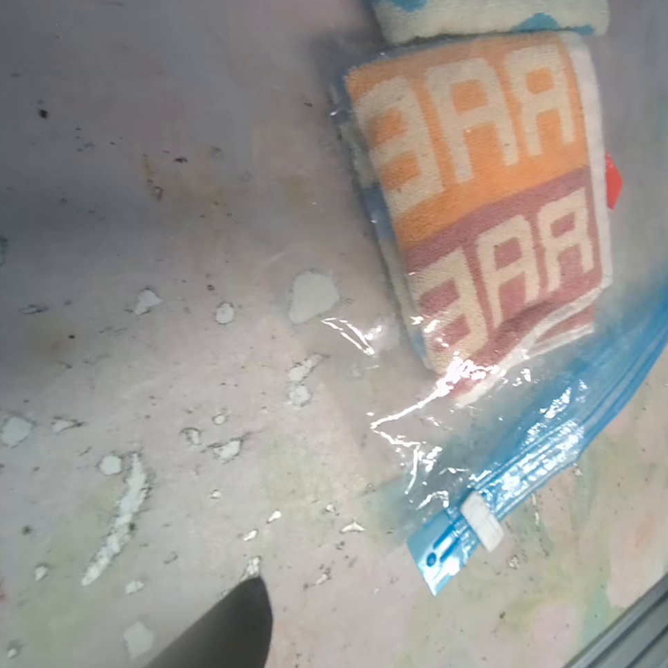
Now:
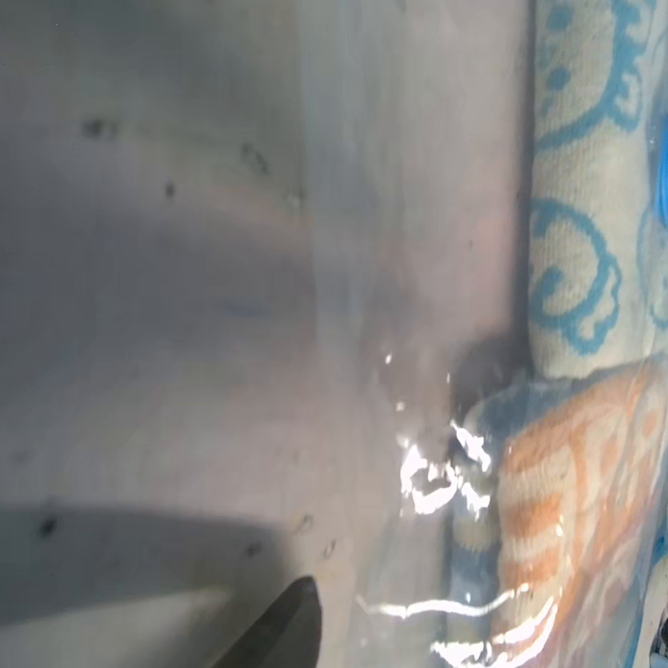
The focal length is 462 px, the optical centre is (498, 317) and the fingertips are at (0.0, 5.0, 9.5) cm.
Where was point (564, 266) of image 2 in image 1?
out of view
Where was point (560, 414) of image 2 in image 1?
[398, 59]
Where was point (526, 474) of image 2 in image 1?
[363, 98]
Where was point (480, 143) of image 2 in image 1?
out of view
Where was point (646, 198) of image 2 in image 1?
out of view
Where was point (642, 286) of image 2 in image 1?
out of view
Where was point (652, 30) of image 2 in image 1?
out of view
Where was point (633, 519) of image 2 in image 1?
[559, 177]
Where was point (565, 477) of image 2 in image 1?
[402, 99]
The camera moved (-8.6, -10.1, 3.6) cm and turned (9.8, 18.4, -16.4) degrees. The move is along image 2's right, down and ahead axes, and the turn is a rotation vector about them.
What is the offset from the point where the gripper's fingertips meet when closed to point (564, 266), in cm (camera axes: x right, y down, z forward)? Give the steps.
In image 1: out of view, so can't triangulate
Depth ≈ 13.5 cm
Right of the camera = (x - centre x) · depth / focal length = (564 - 498) · 13.5 / 462 = 1.9 cm
Down from the camera = (y - centre y) · depth / focal length = (266 - 317) · 13.5 / 462 = -1.5 cm
Offset = (right, down, depth) - fingertips = (1.9, -1.5, 13.5) - (0.0, 5.0, 9.5) = (1.9, -6.5, 4.0) cm
Would closing now pinch that exact spot? no
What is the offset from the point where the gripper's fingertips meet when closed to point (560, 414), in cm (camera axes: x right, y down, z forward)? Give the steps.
In image 1: (398, 59)
Lens distortion: small, but non-square pixels can throw off triangulation
Depth ≈ 13.5 cm
Right of the camera ≈ 1.8 cm
Down from the camera ≈ 2.6 cm
Offset = (right, down, depth) - fingertips = (1.8, 2.6, 13.5) - (0.0, 5.0, 9.5) = (1.8, -2.4, 4.0) cm
Would closing now pinch that exact spot? no
